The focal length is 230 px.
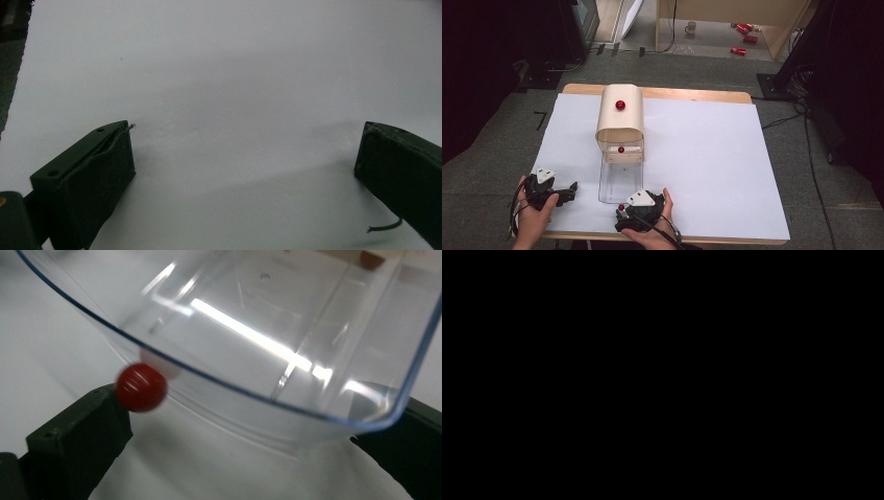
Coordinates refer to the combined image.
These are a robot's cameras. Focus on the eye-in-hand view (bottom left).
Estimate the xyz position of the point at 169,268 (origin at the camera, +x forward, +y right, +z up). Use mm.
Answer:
(166, -38, 78)

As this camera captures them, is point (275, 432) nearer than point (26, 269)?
Yes

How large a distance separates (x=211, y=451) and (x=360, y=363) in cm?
9.1

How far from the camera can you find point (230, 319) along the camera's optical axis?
0.458 ft

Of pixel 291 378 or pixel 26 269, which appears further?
pixel 26 269

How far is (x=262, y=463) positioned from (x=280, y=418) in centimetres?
2.3

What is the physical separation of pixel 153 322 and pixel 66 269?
0.304ft

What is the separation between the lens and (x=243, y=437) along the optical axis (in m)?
0.105

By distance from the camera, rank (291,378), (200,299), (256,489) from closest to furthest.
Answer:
(256,489) → (291,378) → (200,299)

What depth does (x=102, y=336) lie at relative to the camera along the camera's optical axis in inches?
5.37

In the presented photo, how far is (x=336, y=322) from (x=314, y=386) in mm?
48

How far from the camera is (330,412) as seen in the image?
0.108m

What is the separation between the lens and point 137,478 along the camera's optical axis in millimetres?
98

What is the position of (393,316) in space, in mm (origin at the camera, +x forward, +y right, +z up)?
(138, 106, 36)

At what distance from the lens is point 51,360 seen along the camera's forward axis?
5.11 inches

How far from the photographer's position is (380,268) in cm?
15.9

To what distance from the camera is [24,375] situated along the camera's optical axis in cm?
12.5
